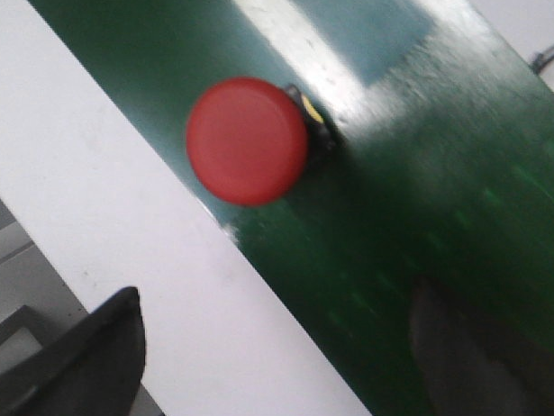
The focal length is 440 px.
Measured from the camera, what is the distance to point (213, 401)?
1.023 feet

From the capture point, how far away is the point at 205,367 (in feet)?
1.02

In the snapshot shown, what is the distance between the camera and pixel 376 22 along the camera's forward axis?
19.0 cm

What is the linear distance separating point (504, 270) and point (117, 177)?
240mm

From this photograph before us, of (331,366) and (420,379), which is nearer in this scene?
(420,379)

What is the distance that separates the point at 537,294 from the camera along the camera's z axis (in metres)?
0.19

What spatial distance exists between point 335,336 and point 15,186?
10.05 inches

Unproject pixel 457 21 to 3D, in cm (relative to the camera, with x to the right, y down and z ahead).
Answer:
(7.4, -7.7, 18.3)

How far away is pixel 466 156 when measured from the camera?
19.0 cm

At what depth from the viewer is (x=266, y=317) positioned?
0.29 metres

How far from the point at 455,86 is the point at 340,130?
1.99 inches

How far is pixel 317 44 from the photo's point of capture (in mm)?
197

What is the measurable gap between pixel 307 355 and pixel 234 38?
0.654ft

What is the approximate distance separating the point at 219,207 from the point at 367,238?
0.07m

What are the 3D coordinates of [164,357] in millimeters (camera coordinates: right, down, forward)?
(-79, 105, 316)

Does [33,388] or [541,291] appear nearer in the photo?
[33,388]

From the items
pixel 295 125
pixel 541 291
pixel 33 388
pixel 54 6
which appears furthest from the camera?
pixel 54 6

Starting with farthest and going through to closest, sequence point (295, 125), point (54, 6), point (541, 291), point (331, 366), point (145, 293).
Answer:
point (145, 293)
point (331, 366)
point (54, 6)
point (541, 291)
point (295, 125)

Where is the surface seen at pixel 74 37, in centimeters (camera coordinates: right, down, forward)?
(-10.2, -8.6, 22.1)

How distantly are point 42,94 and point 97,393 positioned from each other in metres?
0.28

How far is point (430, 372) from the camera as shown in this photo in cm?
10.6

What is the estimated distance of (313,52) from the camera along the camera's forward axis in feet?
0.65
